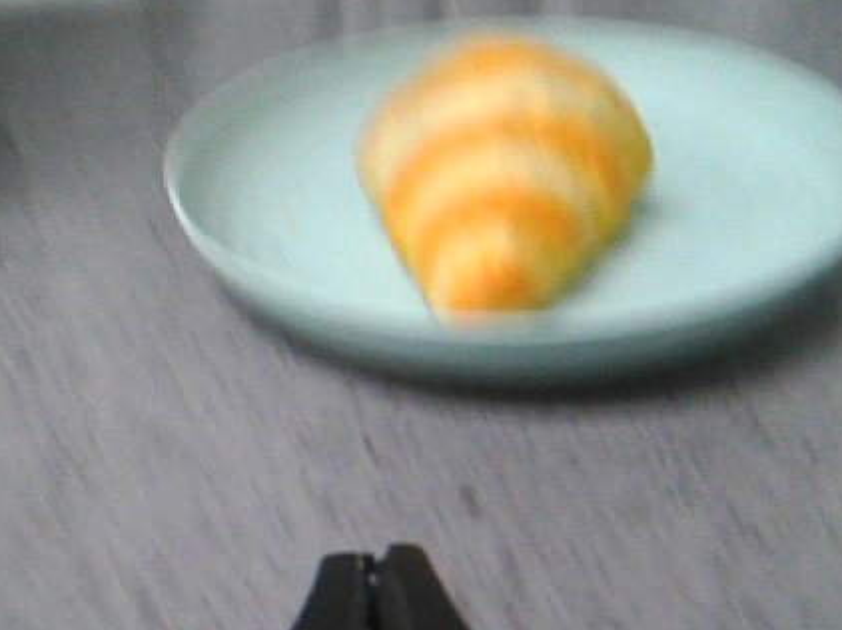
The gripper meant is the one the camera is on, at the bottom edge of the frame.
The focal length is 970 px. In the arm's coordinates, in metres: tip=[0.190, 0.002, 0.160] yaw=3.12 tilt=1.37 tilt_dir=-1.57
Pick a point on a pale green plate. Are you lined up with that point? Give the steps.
Pale green plate: pixel (755, 260)
Spot straight below the gripper: below the picture
Gap right in the picture ≈ 0.101 m
Gap up in the picture ≈ 0.159 m
Picture right, in the arm's axes = (cos(yaw), sin(yaw)) = (cos(3.12), sin(3.12)) = (-1.000, 0.022)
Picture up, in the arm's axes = (-sin(yaw), cos(yaw)) = (-0.022, -1.000)
Move = gap right · picture right + gap up · picture up = 0.101 · (-1.000, 0.022) + 0.159 · (-0.022, -1.000) = (-0.104, -0.157) m
New position = tip + move = (0.190, 0.002) + (-0.104, -0.157) = (0.086, -0.155) m
Length of the move = √((-0.104)² + (-0.157)²) = 0.188 m
Lined up (within 0.02 m)? 0.188 ≥ 0.02, so no
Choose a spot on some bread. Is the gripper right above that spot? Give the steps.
Bread: pixel (505, 166)
Spot straight below the gripper: below the picture
Gap right in the picture ≈ 0.034 m
Gap up in the picture ≈ 0.158 m
Picture right, in the arm's axes = (cos(yaw), sin(yaw)) = (cos(3.12), sin(3.12)) = (-1.000, 0.022)
Picture up, in the arm's axes = (-sin(yaw), cos(yaw)) = (-0.022, -1.000)
Move = gap right · picture right + gap up · picture up = 0.034 · (-1.000, 0.022) + 0.158 · (-0.022, -1.000) = (-0.037, -0.157) m
New position = tip + move = (0.190, 0.002) + (-0.037, -0.157) = (0.153, -0.155) m
Length of the move = √((-0.037)² + (-0.157)²) = 0.161 m
Lined up (within 0.02 m)? 0.161 ≥ 0.02, so no
